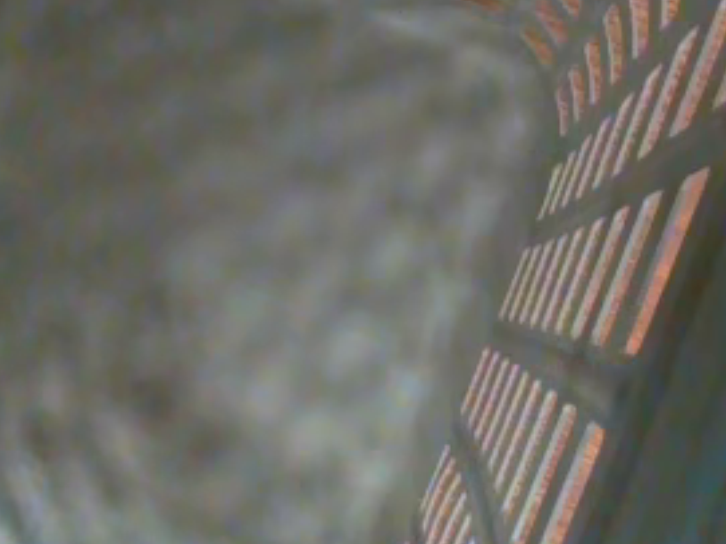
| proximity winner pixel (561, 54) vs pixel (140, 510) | Pixel (561, 54). |
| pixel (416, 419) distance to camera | 0.318 metres. |
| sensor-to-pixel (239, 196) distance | 0.332 metres. |
